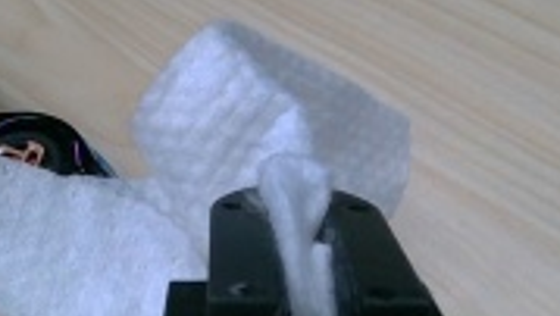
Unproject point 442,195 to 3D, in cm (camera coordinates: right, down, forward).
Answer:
(4.6, 1.1, 20.0)

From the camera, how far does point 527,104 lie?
0.223 m

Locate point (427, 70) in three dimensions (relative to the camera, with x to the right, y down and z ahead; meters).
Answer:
(0.049, -0.029, 0.237)

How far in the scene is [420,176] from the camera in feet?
0.676

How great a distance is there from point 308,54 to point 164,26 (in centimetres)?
6.1

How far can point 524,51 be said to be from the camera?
24.0cm

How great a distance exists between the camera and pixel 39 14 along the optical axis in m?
0.282

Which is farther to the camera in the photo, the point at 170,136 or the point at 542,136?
the point at 542,136

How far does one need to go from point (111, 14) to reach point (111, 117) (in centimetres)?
6.3

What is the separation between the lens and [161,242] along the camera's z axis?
0.115 m

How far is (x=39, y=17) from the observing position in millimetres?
281

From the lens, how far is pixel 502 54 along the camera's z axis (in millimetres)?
240

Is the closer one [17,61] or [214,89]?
[214,89]

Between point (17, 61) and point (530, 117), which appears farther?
point (17, 61)

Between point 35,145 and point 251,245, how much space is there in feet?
0.200

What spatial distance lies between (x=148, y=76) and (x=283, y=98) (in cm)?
13.5

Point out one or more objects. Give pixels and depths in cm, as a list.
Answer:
- wipe [29, 248]: 10.9 cm

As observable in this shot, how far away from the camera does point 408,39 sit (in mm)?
249
